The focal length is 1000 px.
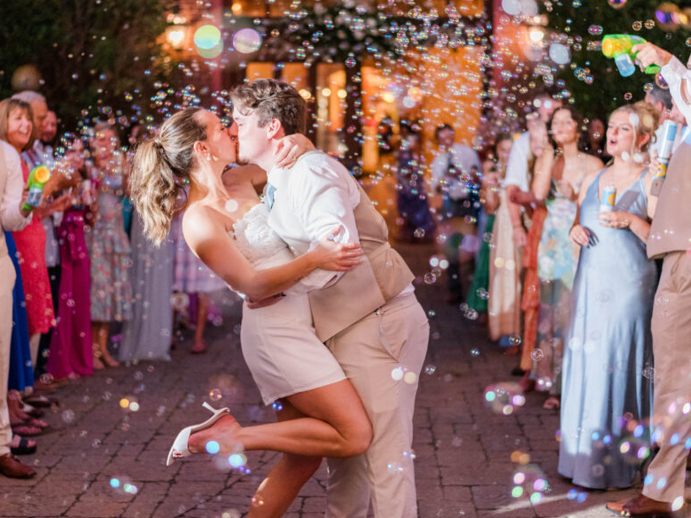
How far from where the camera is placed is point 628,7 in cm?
857

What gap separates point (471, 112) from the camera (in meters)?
13.7

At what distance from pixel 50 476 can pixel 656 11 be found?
6.10 m

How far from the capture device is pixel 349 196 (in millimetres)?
3274

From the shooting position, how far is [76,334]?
7.45 meters

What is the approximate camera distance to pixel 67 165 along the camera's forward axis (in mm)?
6341

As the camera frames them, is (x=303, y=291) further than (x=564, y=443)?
No

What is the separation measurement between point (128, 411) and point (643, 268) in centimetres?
335

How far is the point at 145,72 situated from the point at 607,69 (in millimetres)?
4760

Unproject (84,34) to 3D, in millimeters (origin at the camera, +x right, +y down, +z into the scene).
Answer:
(-2547, -2189, 9647)

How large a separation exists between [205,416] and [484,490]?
209 cm

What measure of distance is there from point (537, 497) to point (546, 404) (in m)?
1.88

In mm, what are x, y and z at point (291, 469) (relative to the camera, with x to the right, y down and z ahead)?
(-198, 765, 3616)

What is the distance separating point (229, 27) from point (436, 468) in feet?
31.7

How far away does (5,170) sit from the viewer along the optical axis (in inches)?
205

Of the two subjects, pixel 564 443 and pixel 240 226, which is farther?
pixel 564 443

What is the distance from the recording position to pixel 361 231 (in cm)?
340

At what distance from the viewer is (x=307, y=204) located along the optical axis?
10.5ft

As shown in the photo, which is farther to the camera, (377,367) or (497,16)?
(497,16)

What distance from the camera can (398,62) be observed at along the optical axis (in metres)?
13.1

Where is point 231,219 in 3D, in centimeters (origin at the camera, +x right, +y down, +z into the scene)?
(-41, -14, 354)

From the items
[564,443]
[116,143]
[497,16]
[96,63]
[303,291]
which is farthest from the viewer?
[497,16]

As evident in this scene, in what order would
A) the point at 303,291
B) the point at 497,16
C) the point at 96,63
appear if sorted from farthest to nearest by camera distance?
the point at 497,16
the point at 96,63
the point at 303,291
